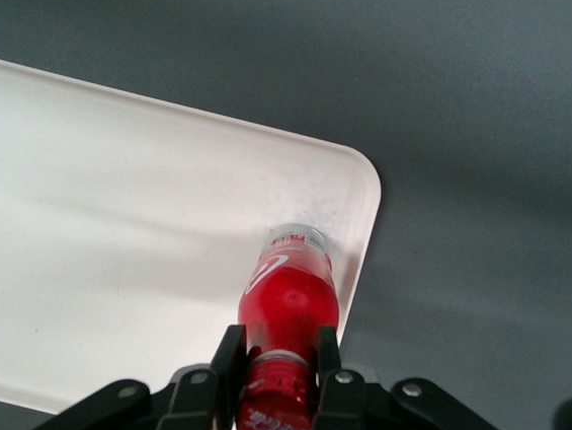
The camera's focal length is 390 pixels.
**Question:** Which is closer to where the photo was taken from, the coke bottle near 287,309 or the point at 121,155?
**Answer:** The coke bottle near 287,309 is closer.

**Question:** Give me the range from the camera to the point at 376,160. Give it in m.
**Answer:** I'd say 0.293 metres.

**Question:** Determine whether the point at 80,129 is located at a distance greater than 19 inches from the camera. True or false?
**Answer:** false

